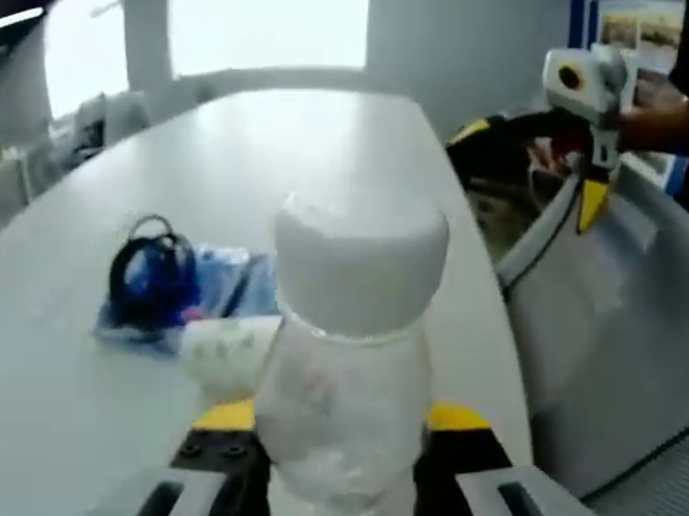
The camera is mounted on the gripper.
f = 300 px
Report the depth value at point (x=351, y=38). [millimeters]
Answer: 1828 millimeters
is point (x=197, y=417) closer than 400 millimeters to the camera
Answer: yes
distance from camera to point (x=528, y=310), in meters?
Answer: 0.287 meters
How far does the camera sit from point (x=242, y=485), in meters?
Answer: 0.059 meters
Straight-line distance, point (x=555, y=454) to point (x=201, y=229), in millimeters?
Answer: 499 millimeters
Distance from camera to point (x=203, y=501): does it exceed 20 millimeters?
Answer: yes
